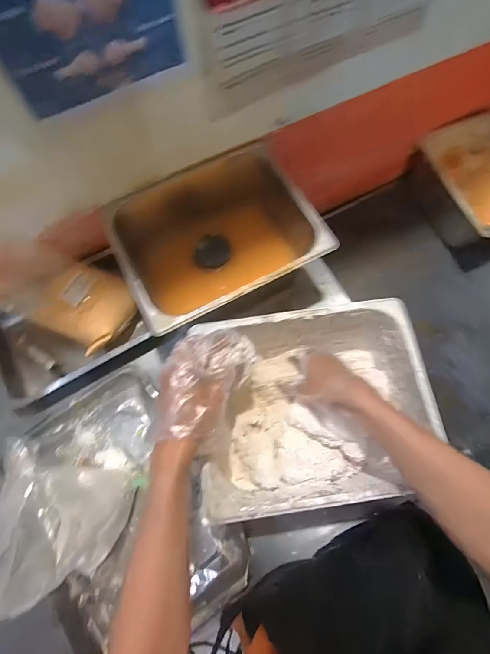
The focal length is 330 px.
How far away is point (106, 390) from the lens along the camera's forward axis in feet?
1.91

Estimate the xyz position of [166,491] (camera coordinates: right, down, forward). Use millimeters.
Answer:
(-81, 171, 346)

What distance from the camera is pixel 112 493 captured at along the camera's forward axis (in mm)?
493

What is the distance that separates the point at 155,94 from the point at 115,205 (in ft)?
0.62

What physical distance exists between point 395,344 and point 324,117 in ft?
1.81

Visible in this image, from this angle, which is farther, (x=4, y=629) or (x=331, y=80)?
(x=4, y=629)

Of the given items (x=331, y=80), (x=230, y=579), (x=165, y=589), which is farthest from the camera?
(x=331, y=80)

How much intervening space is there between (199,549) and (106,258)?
1.651 ft

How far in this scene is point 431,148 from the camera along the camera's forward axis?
942mm

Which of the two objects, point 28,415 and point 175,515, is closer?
point 175,515

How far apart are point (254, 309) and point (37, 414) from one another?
449 mm

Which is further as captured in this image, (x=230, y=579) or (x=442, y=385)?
(x=442, y=385)

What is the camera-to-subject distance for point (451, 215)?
94.2cm

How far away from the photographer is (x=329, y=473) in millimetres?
468

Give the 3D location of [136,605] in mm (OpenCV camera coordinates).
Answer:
(-101, 261, 314)

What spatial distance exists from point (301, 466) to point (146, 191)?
531 mm

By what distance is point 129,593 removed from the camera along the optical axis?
316mm

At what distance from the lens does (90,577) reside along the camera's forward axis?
0.50m

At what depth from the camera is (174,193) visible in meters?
0.64

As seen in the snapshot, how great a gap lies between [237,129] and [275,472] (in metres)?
0.58

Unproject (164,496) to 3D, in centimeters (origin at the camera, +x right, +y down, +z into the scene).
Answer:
(-8.3, 17.4, 34.4)

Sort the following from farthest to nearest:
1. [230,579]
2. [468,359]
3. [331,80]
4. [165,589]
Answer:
[468,359]
[331,80]
[230,579]
[165,589]

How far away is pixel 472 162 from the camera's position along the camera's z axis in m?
0.98
